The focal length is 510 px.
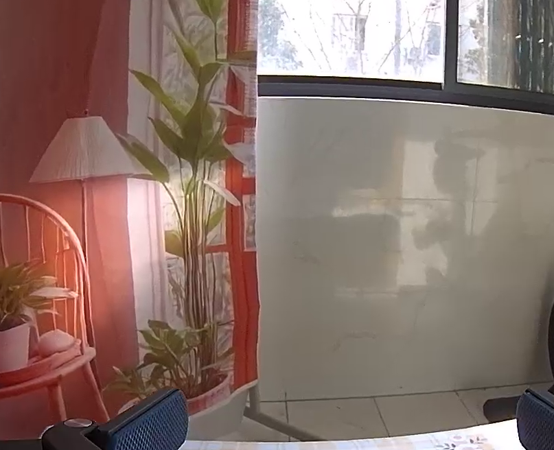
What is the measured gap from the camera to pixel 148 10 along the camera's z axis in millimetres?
1022

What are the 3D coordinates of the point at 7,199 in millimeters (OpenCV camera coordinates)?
(-501, -55, 860)

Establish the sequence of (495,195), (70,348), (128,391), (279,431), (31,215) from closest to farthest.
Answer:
(31,215) < (70,348) < (128,391) < (279,431) < (495,195)

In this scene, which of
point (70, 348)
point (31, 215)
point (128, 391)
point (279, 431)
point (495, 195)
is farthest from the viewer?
point (495, 195)

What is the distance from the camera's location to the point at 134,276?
3.597ft

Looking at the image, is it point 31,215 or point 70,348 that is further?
point 70,348

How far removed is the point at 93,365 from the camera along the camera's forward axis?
1.033 m

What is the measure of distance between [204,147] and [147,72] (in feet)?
0.767

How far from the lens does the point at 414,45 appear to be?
5.254 ft

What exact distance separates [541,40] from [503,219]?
2.402 ft

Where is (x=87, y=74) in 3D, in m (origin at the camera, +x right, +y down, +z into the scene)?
(-0.381, -0.300, 0.944)

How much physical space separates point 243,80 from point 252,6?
20.0 cm

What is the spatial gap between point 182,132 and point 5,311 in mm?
546

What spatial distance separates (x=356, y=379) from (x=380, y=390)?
101mm

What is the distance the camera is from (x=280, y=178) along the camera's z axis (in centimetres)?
152.3

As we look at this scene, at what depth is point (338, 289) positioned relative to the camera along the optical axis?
5.222 ft

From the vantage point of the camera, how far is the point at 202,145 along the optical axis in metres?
1.188

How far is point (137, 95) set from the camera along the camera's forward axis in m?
1.041

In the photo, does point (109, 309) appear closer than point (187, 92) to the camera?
Yes

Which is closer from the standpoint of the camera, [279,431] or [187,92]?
[187,92]

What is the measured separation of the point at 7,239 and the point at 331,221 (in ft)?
3.151

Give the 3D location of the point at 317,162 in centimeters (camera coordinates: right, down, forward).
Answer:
(11.8, -18.5, 152.2)

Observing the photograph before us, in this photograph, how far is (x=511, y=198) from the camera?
155.8cm
